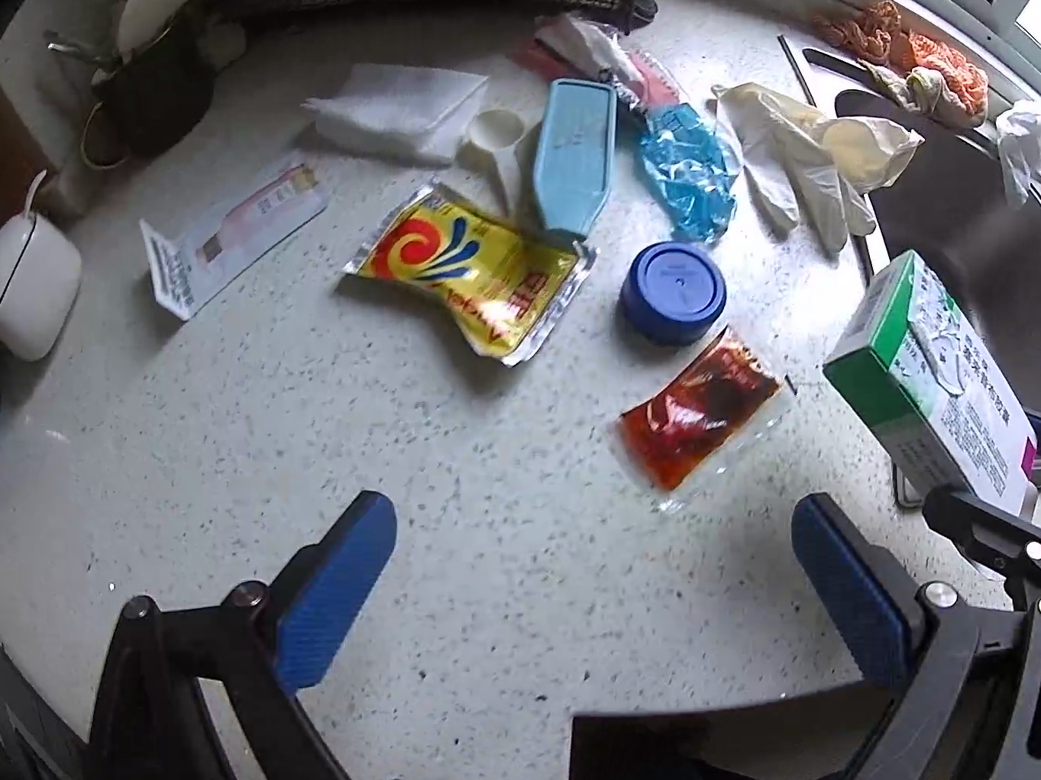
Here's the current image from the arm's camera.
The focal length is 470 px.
- When pixel columns are numbered from the right, which object has the smaller column index, the yellow sauce packet at (505, 283) or the small blue cap at (674, 294)?
- the small blue cap
- A horizontal scan of the image sees the small blue cap at (674, 294) before the yellow sauce packet at (505, 283). At which edge, left or right, does the scan finish?
- left
